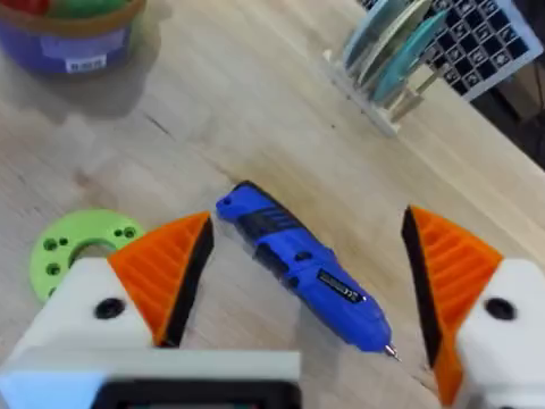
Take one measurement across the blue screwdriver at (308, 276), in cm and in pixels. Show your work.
Physical size ≈ 5.4 cm
Opposite edges: (293, 293), (333, 251)
Size in the image = √((333 − 293)² + (293 − 251)²) = 58 px
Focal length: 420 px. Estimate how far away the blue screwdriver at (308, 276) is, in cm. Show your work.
Distance from the camera = focal length × physical size ÷ size in the image = 420 × 5.4 ÷ 58 = 39.1 cm
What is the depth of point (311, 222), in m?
0.433
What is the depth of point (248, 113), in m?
0.441
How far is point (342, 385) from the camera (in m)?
0.395
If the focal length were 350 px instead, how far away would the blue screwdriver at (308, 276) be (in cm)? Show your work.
Distance from the camera = focal length × physical size ÷ size in the image = 350 × 5.4 ÷ 58 = 32.6 cm
